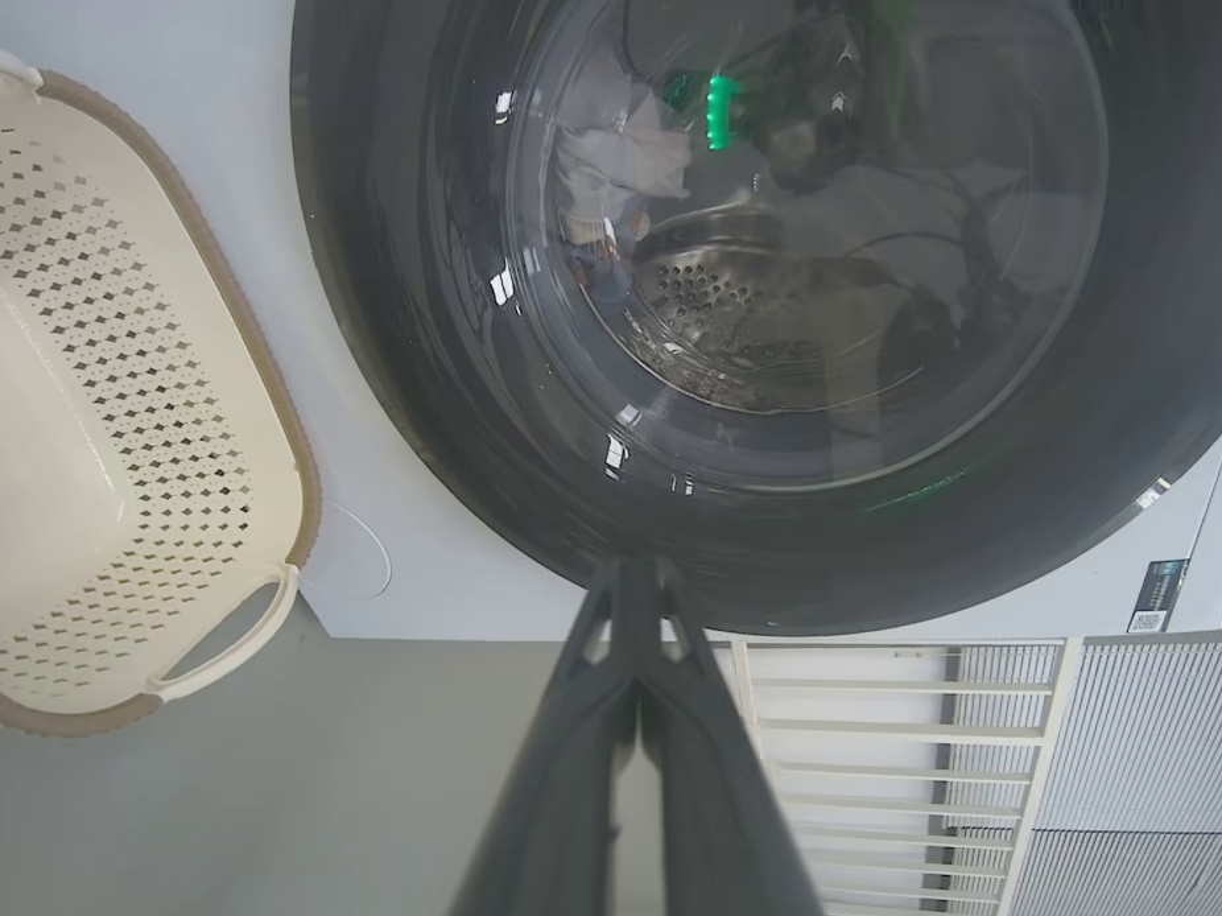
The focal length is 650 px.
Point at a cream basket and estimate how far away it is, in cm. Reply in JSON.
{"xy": [65, 491], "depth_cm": 39.6}
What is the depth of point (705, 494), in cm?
38.9
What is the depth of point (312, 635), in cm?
57.2
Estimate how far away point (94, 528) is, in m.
0.409
